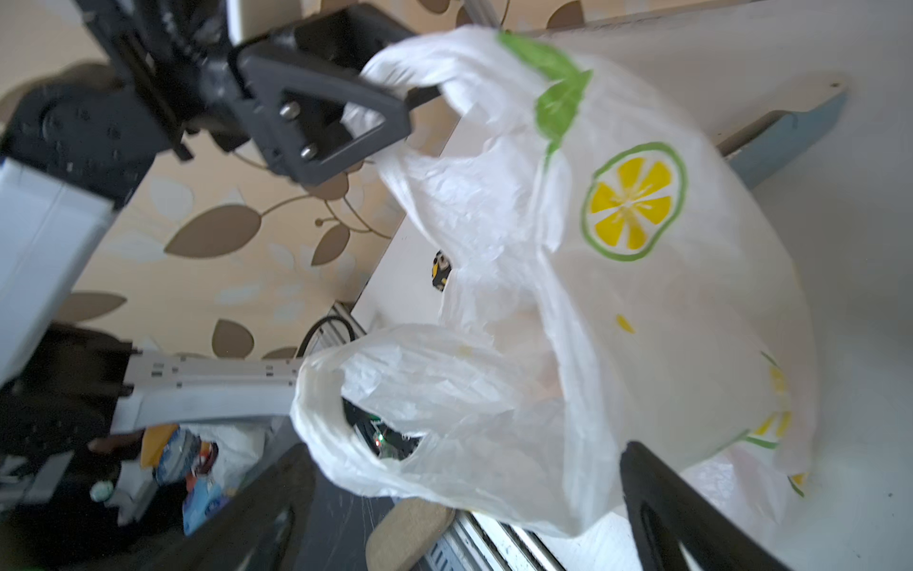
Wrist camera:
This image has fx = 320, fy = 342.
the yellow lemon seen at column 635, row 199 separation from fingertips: 16.0 cm
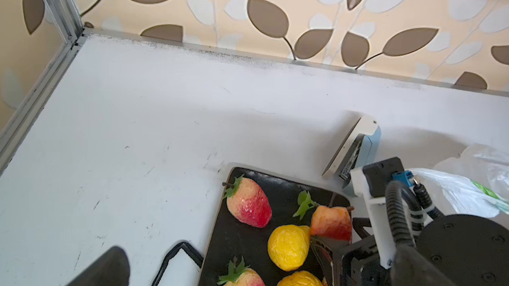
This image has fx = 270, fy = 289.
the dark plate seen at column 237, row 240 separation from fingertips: 31.0 cm
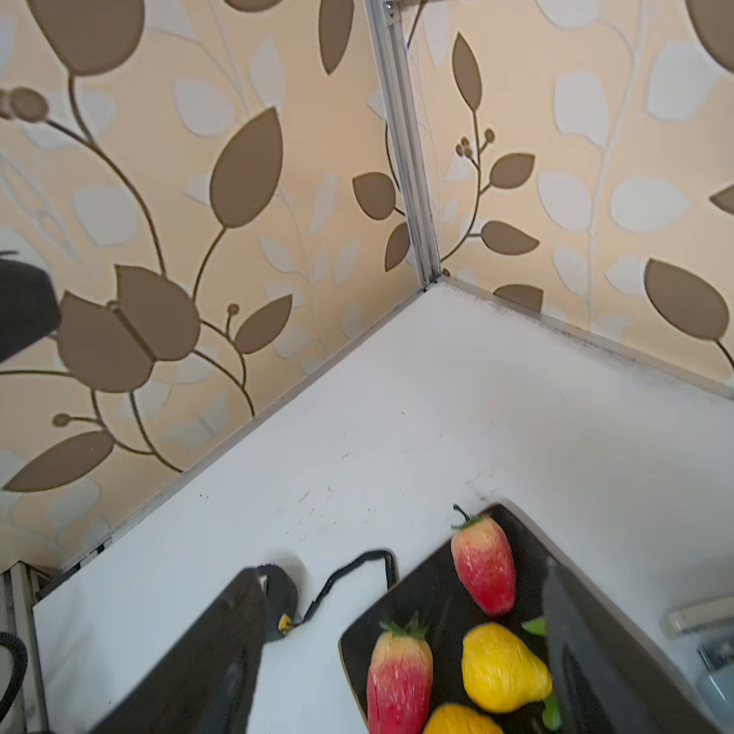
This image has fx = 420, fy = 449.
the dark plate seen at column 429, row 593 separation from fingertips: 33.8 cm
